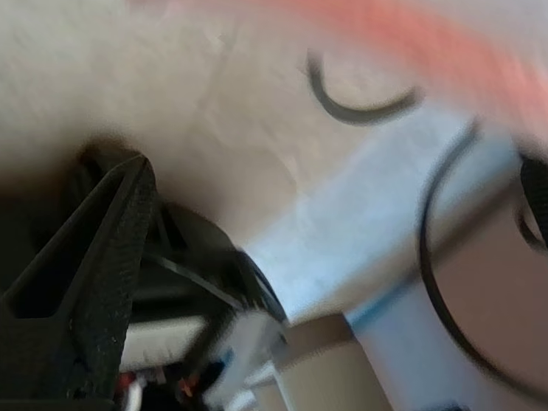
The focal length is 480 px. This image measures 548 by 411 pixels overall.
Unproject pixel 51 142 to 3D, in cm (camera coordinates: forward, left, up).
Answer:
(53.5, 24.4, 7.0)

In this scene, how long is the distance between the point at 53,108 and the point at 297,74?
0.944 feet

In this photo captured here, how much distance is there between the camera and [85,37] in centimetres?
45.5

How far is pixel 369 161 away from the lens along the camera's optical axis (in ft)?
2.84

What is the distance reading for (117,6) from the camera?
17.42 inches

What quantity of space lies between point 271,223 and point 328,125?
236mm

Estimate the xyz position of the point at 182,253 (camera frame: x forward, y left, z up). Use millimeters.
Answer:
(506, 95, -50)

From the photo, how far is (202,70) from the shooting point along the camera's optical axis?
54.3 cm

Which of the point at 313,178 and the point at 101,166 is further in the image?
the point at 313,178

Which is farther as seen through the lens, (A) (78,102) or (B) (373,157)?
(B) (373,157)

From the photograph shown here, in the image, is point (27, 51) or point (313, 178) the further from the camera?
point (313, 178)

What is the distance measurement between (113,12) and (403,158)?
2.001 ft

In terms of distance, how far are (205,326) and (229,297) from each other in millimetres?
40

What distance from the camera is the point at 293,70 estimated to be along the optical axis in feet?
1.97

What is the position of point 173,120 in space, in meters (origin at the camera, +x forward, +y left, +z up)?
(0.588, 0.122, 0.104)

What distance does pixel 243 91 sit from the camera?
1.960 feet

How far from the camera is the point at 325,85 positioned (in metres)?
0.65

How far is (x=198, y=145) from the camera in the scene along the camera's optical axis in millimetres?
642

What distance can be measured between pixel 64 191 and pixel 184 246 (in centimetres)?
16.5

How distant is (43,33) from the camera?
437 millimetres

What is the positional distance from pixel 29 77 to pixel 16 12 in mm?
69
